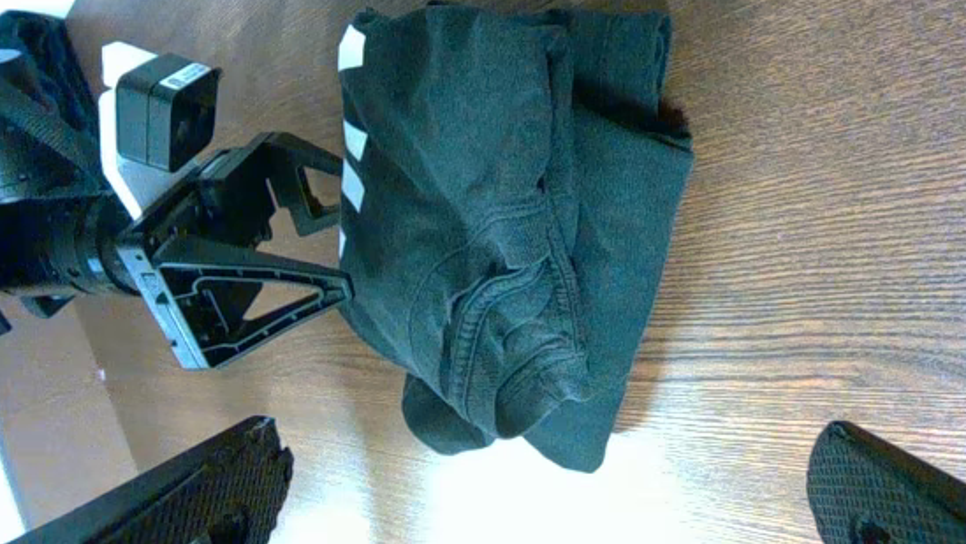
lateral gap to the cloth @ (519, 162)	1.2 centimetres to the left
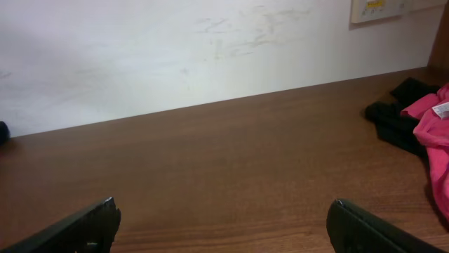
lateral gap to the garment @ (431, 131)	31.2 centimetres to the right
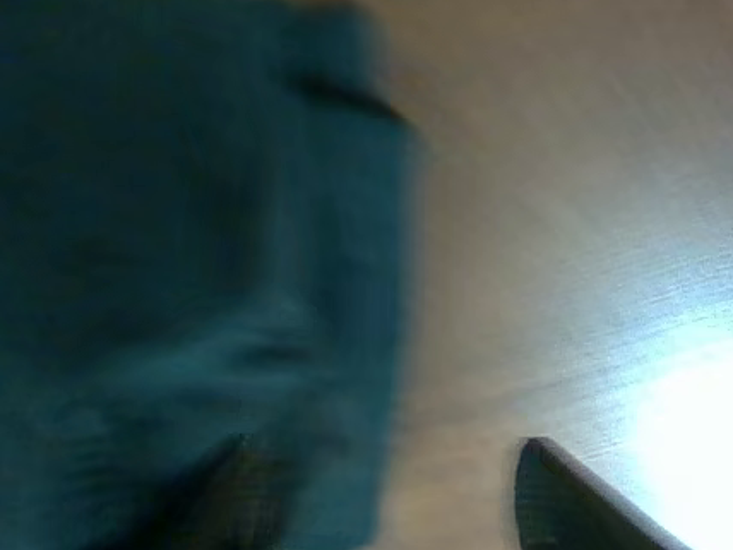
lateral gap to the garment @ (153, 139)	8.8 centimetres to the left
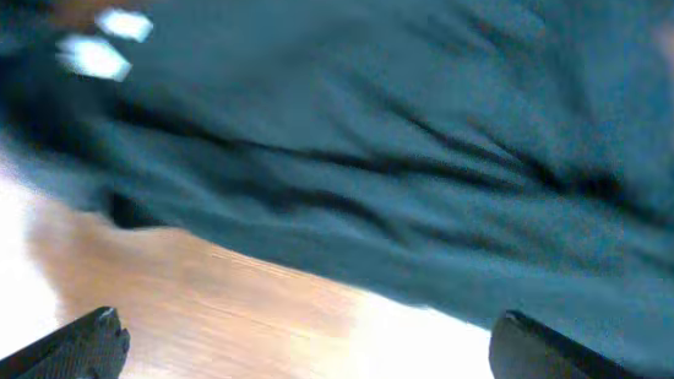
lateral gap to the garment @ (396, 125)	5.4 centimetres to the right
